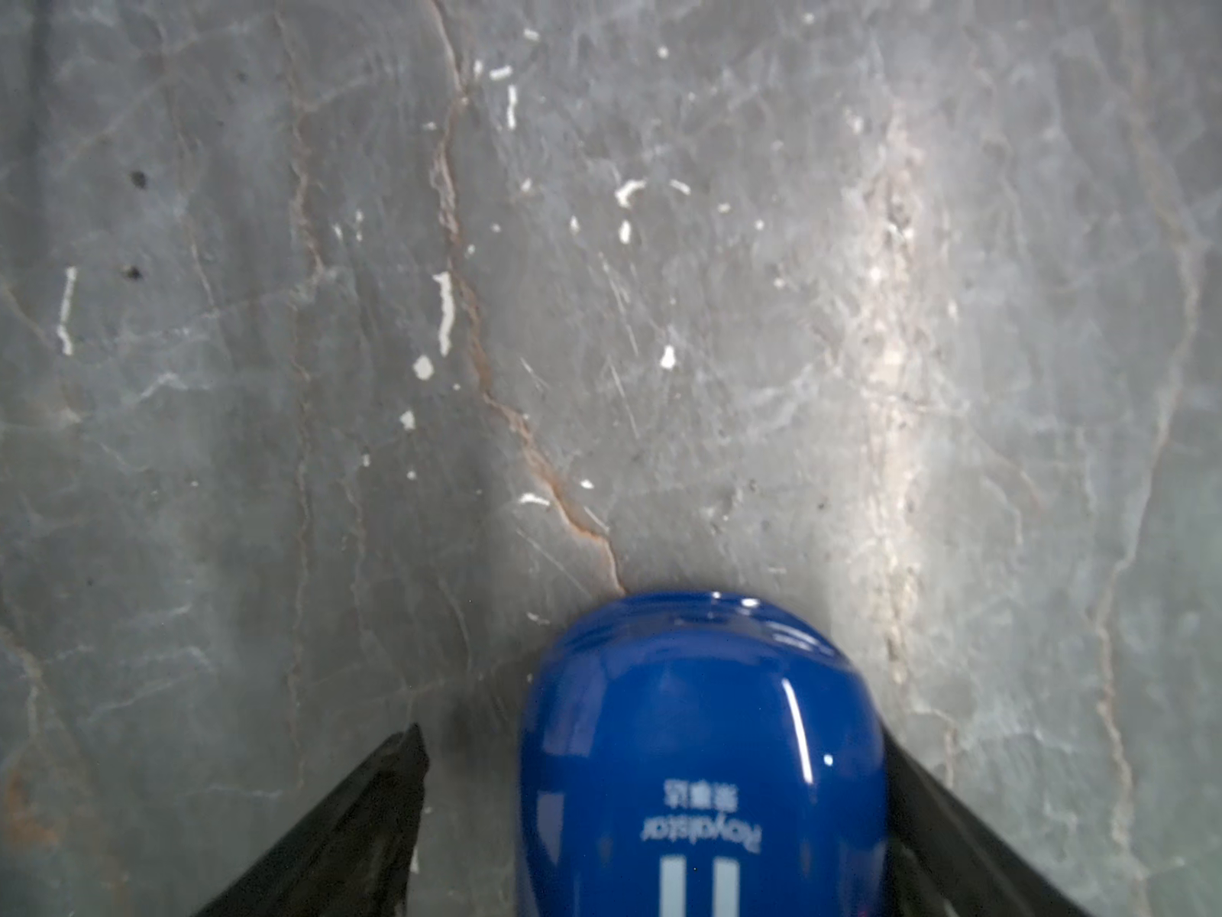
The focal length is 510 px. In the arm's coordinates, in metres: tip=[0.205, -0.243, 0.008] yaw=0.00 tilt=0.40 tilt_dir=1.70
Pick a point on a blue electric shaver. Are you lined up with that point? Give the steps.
Blue electric shaver: pixel (699, 755)
Spot straight below the gripper: (633, 753)
Offset right in the picture ≈ 0.010 m
Offset up in the picture ≈ 0.015 m
Picture right, in the arm's axes = (cos(yaw), sin(yaw)) = (cos(0.00), sin(0.00)) = (1.000, 0.000)
Picture up, in the arm's axes = (-sin(yaw), cos(yaw)) = (0.000, 1.000)
Move = offset right · picture right + offset up · picture up = 0.010 · (1.000, 0.000) + 0.015 · (0.000, 1.000) = (0.010, 0.015) m
New position = tip + move = (0.205, -0.243) + (0.010, 0.015) = (0.215, -0.228) m
Distance to move = √(0.010² + 0.015²) = 0.018 m
Lined up (within 0.02 m)? 0.018 < 0.02, so yes
